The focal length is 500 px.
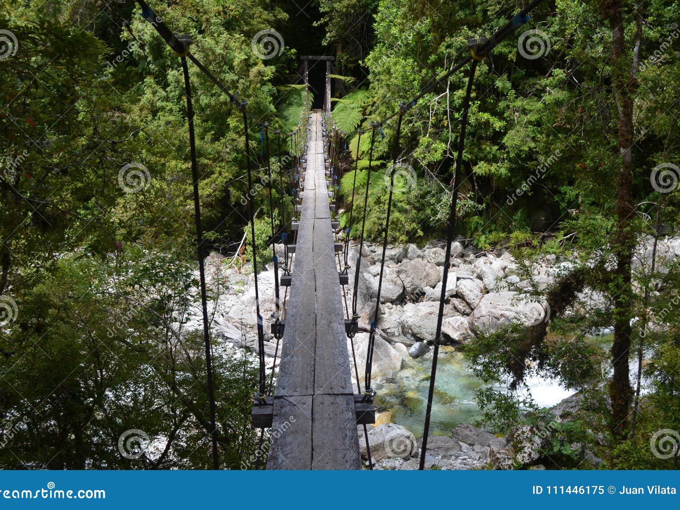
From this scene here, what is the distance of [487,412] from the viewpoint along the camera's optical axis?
14.2 ft

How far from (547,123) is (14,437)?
4.94m

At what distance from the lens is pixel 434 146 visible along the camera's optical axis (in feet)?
26.7

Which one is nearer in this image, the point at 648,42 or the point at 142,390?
the point at 142,390

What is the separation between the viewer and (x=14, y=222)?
2474 millimetres

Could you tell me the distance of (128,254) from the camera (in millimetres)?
4245

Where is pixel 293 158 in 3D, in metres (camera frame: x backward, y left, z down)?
(-8.86, 0.82, -1.71)

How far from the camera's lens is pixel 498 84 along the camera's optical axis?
319 inches

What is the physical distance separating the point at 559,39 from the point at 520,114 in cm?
265

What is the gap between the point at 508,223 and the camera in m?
9.32

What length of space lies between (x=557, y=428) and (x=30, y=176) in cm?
428

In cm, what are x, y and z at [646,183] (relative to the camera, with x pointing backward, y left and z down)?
(-793, -485, -113)

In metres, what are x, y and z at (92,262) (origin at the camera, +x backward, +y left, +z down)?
(-4.49, 2.25, 0.07)

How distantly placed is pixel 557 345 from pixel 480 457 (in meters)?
1.29

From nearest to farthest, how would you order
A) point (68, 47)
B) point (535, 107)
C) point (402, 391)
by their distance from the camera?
point (68, 47) → point (402, 391) → point (535, 107)

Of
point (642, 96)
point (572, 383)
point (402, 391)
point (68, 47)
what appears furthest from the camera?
point (402, 391)

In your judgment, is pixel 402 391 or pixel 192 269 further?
pixel 402 391

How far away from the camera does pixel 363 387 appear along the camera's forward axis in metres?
5.84

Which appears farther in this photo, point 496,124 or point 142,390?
point 496,124

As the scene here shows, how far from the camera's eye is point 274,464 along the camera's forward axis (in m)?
1.60

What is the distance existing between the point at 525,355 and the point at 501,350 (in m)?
0.46

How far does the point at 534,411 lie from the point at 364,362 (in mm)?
2328

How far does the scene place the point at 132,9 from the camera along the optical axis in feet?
34.8
